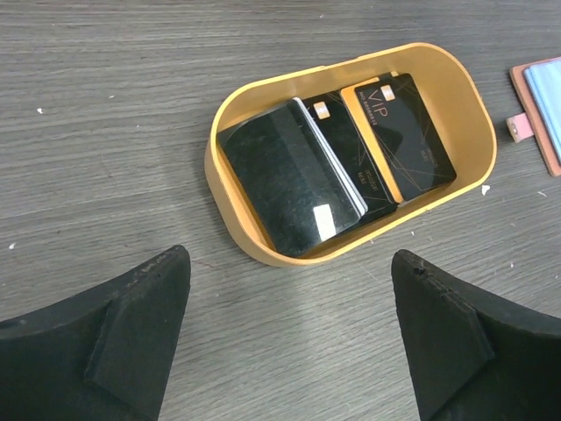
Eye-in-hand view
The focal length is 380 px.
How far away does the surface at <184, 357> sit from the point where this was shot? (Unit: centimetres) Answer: Approximately 20 cm.
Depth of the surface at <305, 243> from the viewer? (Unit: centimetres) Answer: The surface at <305, 243> sits about 22 cm away.
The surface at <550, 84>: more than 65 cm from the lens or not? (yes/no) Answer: no
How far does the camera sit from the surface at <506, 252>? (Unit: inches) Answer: Somewhere near 11 in.
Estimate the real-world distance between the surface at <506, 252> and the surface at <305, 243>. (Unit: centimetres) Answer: Somewhere around 18 cm.
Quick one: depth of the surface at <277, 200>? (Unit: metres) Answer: Maybe 0.22 m.
